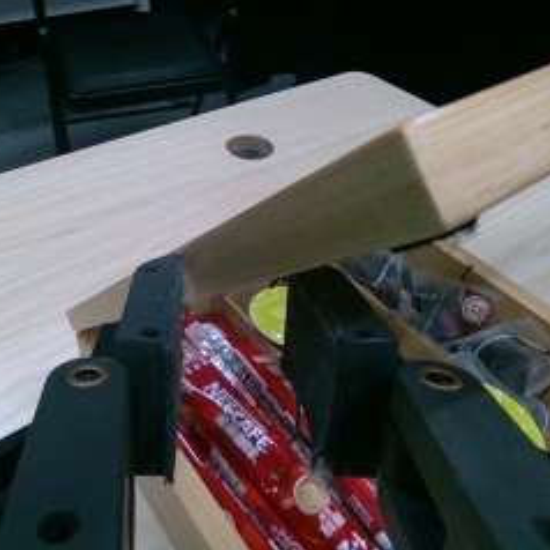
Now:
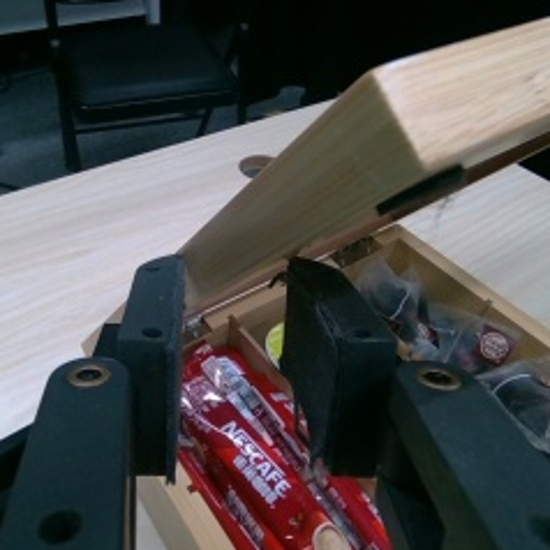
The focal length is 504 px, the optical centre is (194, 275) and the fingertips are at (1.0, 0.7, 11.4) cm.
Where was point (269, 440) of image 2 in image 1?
[252, 401]
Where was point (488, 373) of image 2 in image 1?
[471, 336]
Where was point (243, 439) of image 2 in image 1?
[225, 399]
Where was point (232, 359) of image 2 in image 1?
[216, 325]
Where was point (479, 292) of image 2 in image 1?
[461, 257]
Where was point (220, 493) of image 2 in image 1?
[204, 452]
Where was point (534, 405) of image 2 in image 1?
[514, 365]
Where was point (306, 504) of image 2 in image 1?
[287, 459]
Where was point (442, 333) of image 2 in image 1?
[425, 299]
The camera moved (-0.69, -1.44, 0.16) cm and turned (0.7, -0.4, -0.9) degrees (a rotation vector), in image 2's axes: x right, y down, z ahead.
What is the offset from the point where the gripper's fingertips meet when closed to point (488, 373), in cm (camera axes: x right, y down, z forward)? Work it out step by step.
Same point in image 1: (471, 336)
Lens distortion: small
Without the rotation = (471, 336) rotated by (-0.7, 0.4, 0.9) degrees = (475, 347)
Parallax in y = 347 - 373 = -26 px
Pixels from centre = 347 - 275 = 72 px
Depth = (focal length × move down - pixels from centre × move ahead) / parallax = (504 × (-1.44) - 72 × 0.16) / (-26) = (-725.76 - 11.52) / (-26) = -737.28 / (-26) = 28.4 cm
Right of the camera ≈ 16.8 cm
Down from the camera ≈ 5.6 cm
Offset = (right, down, depth) - fingertips = (16.8, 5.6, 28.4) - (1.0, 0.7, 11.4) = (15.8, 4.9, 17.0) cm
Would closing now pinch that exact spot? no
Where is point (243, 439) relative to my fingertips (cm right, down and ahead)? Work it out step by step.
Same point in image 1: (225, 399)
Lens distortion: small
Without the rotation = (225, 399) rotated by (-0.7, 0.4, 0.9) degrees = (227, 406)
Parallax in y = 406 - 439 = -33 px
Pixels from centre = 406 - 275 = 131 px
Depth = (focal length × move down - pixels from centre × move ahead) / parallax = (504 × (-1.44) - 131 × 0.16) / (-33) = (-725.76 - 20.96) / (-33) = -746.72 / (-33) = 22.6 cm
Right of the camera = (x - centre x) × depth / focal length = (243 - 194) × 22.6 / 504 = 2.2 cm
Down from the camera = (y - centre y) × depth / focal length = (439 - 275) × 22.6 / 504 = 7.4 cm
Offset = (right, down, depth) - fingertips = (2.2, 7.4, 22.6) - (1.0, 0.7, 11.4) = (1.2, 6.7, 11.2) cm
Would closing now pinch that exact spot? no
